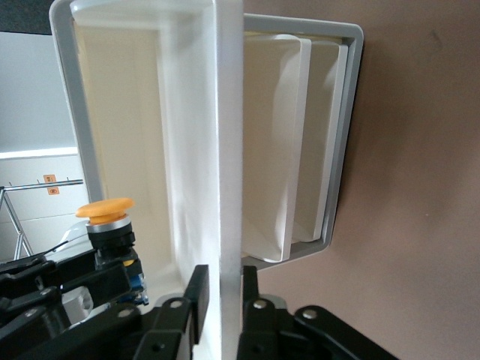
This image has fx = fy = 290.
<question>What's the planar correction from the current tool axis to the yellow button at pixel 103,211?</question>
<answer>9.1 centimetres to the left, 3.7 centimetres up</answer>
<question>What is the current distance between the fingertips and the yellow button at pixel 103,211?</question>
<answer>about 11.0 centimetres</answer>
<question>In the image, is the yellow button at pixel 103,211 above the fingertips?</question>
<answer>yes</answer>
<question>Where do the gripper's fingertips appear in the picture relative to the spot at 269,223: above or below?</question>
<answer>below</answer>
